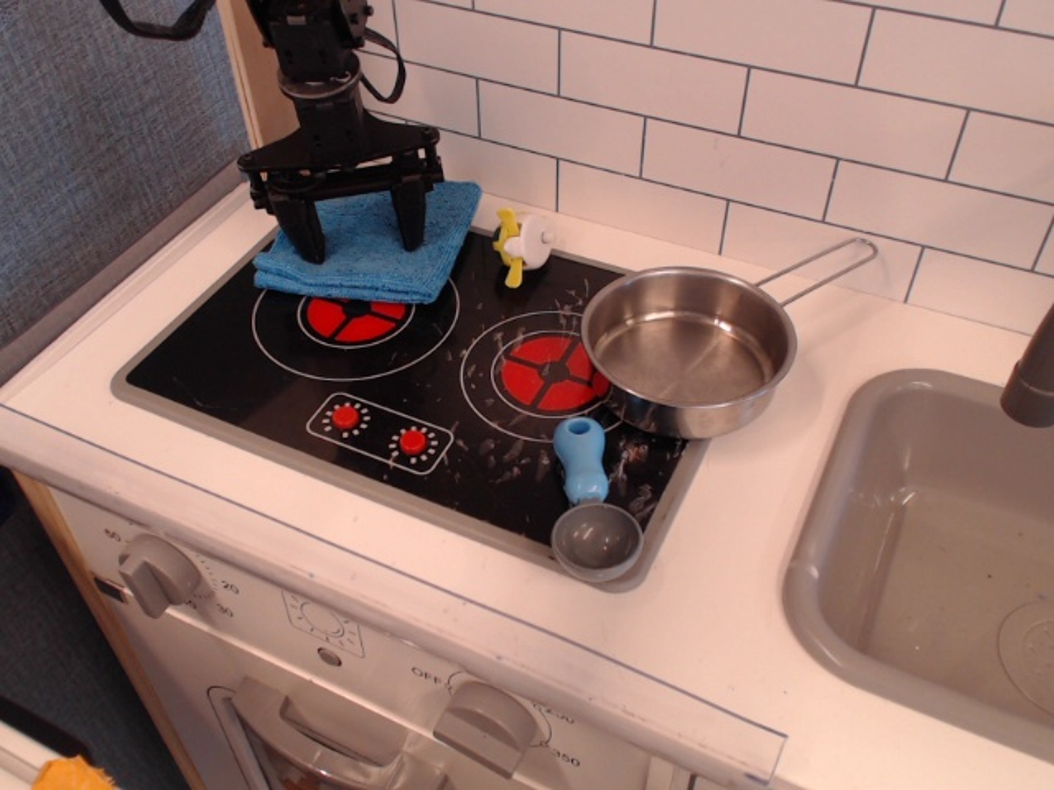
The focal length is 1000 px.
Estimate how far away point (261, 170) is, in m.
0.507
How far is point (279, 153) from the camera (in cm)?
51.2
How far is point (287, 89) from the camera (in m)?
0.469
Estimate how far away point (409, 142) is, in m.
0.511
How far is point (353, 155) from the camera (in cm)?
50.4
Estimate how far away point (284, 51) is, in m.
0.458
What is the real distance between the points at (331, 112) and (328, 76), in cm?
2.1
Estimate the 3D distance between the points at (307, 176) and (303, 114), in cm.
5.1
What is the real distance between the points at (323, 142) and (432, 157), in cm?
5.8
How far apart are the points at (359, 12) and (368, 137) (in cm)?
6.7
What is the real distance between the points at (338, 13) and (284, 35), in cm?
2.7
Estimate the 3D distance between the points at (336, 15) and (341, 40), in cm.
1.2
